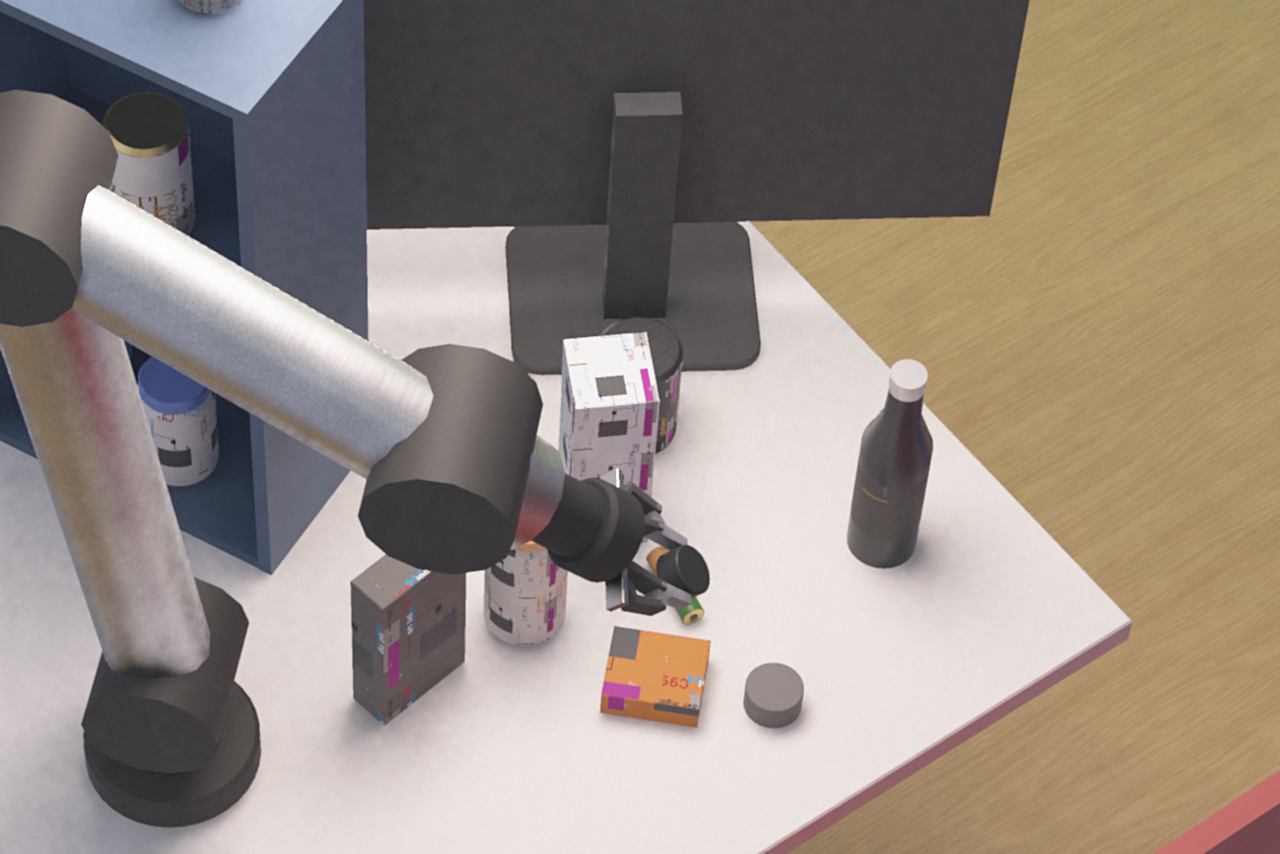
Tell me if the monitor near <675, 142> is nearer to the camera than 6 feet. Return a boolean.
false

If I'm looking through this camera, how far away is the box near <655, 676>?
10.4 feet

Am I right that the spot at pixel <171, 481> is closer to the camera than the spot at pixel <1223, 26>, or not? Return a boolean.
true

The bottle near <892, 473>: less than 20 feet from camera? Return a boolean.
true

